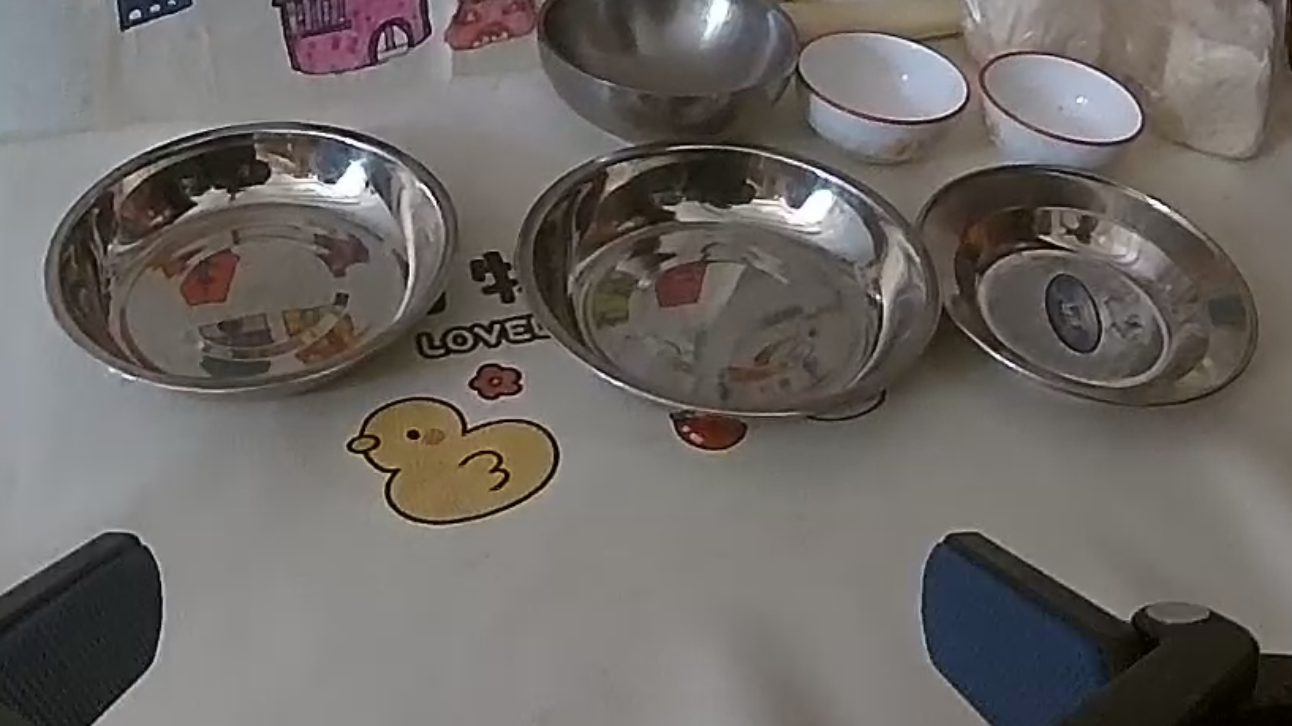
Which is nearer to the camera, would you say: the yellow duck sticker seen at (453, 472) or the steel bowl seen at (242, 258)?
The yellow duck sticker
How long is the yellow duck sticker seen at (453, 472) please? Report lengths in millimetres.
Approximately 72 mm
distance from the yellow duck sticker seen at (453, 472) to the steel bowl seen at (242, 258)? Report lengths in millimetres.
Approximately 142 mm
